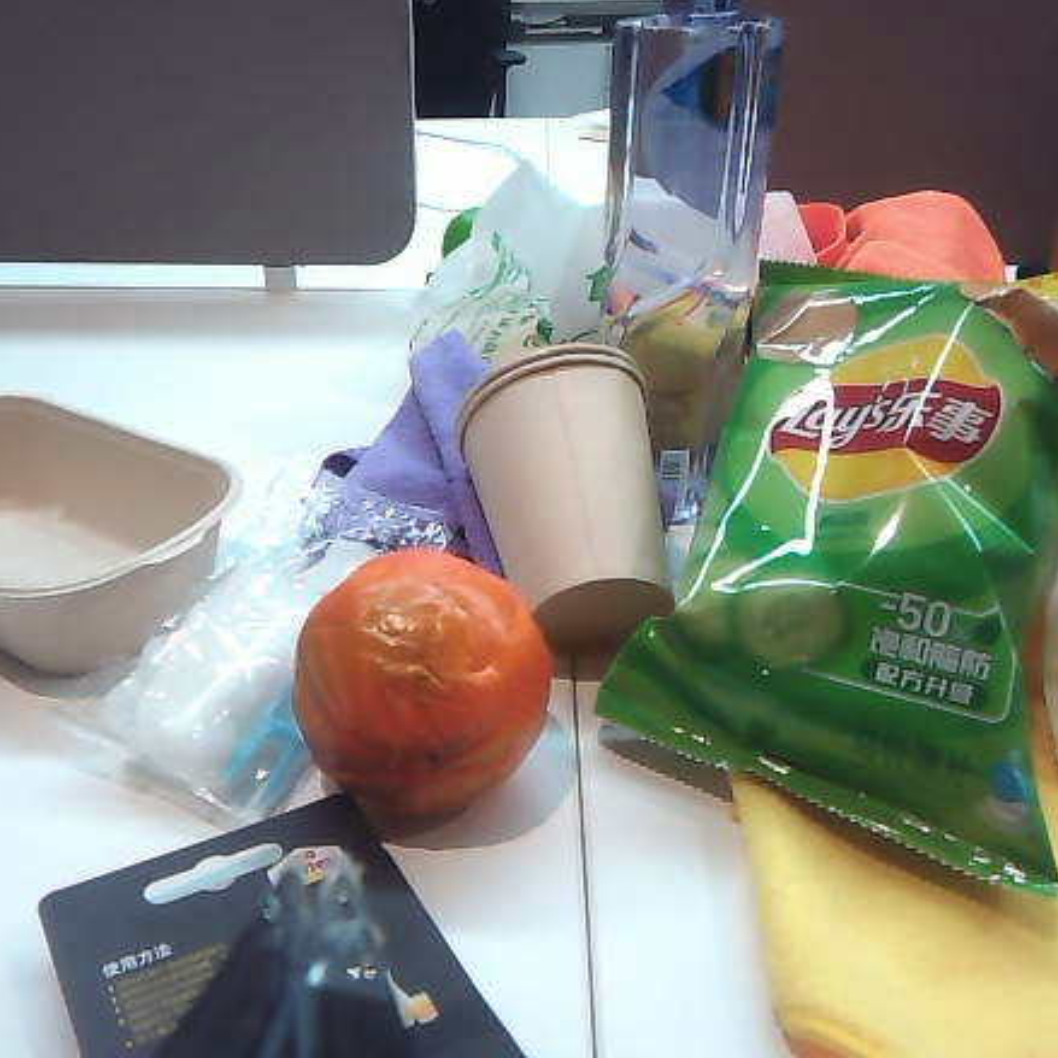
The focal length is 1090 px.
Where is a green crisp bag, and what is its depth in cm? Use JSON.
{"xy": [876, 589], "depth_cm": 30.2}
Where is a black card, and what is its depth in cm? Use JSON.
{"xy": [153, 962], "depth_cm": 27.0}
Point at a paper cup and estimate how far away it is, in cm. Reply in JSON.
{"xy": [562, 492], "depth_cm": 38.4}
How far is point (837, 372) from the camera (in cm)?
34.8
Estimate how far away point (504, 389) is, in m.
0.415
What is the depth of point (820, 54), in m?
0.646
